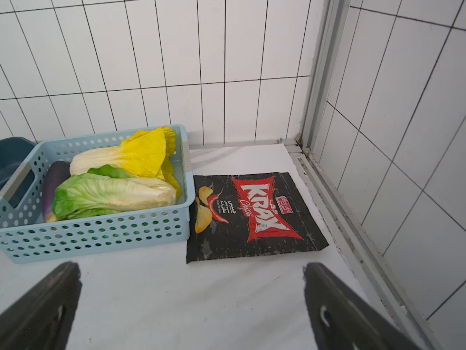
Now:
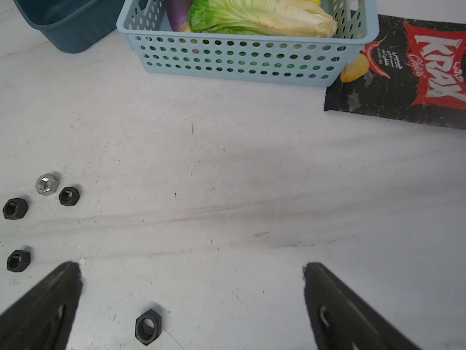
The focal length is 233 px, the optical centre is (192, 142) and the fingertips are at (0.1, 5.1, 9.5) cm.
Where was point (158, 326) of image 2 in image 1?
out of view
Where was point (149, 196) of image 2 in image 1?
out of view
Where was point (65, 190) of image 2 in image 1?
out of view
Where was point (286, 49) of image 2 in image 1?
[135, 220]
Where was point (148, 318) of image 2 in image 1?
out of view
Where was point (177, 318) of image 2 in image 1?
out of view
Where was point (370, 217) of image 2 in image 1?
out of view
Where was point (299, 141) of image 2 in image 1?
[168, 302]
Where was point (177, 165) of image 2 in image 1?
out of view
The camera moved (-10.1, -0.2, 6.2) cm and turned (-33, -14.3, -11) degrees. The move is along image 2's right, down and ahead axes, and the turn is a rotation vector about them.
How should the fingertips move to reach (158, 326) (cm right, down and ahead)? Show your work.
Match in image 1: out of view, so can't triangulate
Depth by eye: about 22.5 cm
Right of the camera: about -3.3 cm
Down from the camera: about 16.6 cm
From the fingertips = (right, down, depth) - fingertips = (-3.3, 16.6, 22.5) - (0.1, 5.1, 9.5) = (-3.4, 11.5, 13.0) cm
Would the fingertips close on that exact spot? no
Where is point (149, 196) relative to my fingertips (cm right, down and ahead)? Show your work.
Match in image 1: out of view, so can't triangulate
Depth by eye: about 28.8 cm
Right of the camera: about -5.4 cm
Down from the camera: about 6.2 cm
From the fingertips = (right, down, depth) - fingertips = (-5.4, 6.2, 28.8) - (0.1, 5.1, 9.5) = (-5.5, 1.1, 19.3) cm
Would the fingertips close on that exact spot? no
